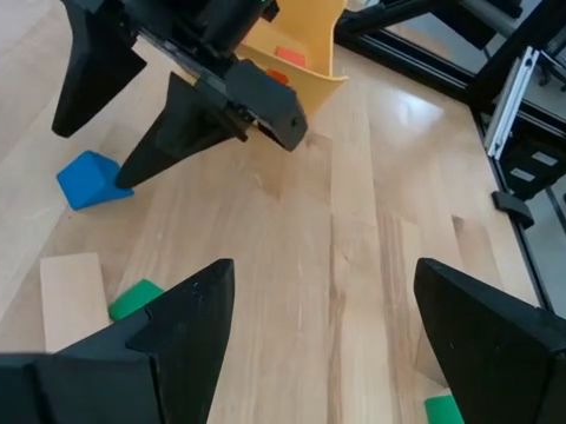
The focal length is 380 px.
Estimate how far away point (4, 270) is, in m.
0.202
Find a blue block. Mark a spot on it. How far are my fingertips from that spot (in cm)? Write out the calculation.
Where the fingertips would meet: at (323, 282), depth ≈ 11.0 cm
Blue block: at (87, 176), depth ≈ 23.7 cm
Forward = object depth - fingertip depth = 23.7 - 11.0 = 12.7 cm
Right of the fingertips ≈ -13.5 cm
Down from the fingertips ≈ -4.4 cm
Total distance = √(forward² + right² + down²) = √(12.7² + (-13.5)² + (-4.4)²) = 19.0 cm
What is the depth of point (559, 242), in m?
2.063
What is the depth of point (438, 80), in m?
0.541
